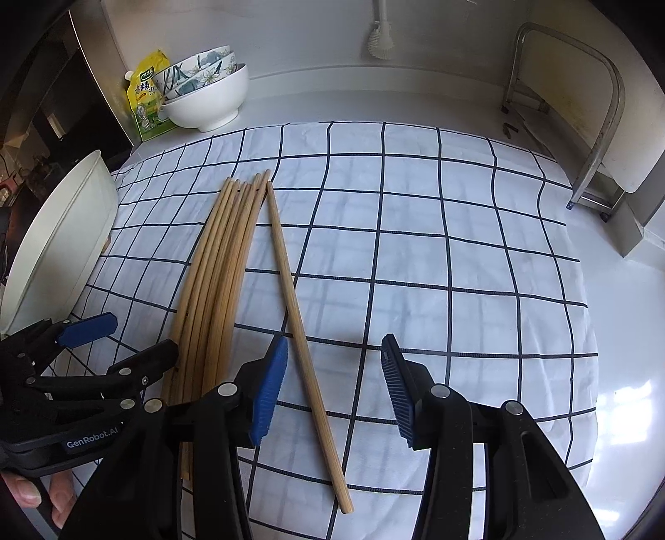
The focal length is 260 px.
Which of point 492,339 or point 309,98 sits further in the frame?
point 309,98

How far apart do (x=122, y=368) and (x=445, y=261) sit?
0.196 m

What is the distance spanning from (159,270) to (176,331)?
6.6 centimetres

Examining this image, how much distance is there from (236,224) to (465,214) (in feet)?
0.567

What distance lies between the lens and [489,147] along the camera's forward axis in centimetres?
16.3

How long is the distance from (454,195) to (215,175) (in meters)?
0.224

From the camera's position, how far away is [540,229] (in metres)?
0.155

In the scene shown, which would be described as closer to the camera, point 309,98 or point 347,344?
point 347,344

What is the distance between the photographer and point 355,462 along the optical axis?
107mm

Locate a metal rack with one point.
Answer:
[605, 138]

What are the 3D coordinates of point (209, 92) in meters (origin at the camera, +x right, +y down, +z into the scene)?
(-0.154, -0.237, 0.221)

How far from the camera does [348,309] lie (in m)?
0.146

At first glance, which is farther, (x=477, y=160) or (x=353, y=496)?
(x=477, y=160)

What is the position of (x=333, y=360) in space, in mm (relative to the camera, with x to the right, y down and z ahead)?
(0, 42, 134)

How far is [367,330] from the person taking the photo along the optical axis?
140 mm

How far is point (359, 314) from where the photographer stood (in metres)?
0.144

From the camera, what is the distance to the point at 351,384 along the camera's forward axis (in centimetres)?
12.7

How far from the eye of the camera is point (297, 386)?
129 mm
